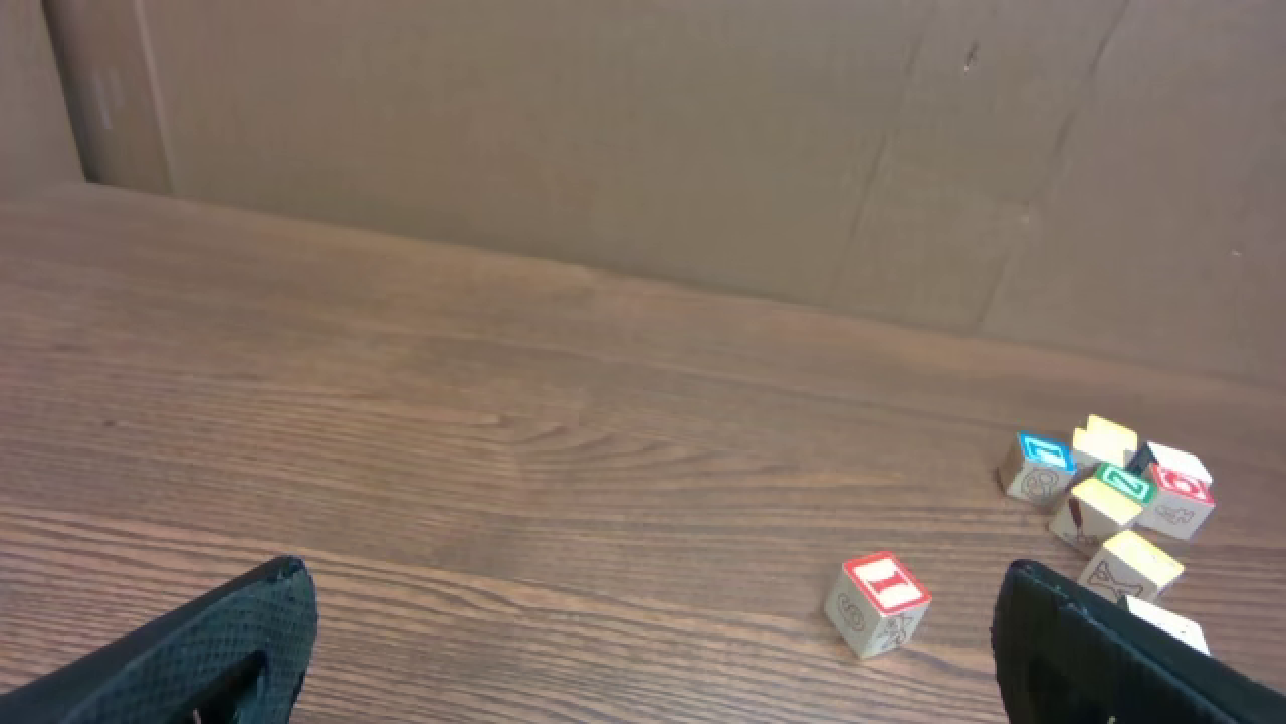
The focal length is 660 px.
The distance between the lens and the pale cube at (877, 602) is 27.9 cm.
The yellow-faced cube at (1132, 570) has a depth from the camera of 32.4 cm.
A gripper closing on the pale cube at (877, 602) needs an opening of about 4.1 cm.
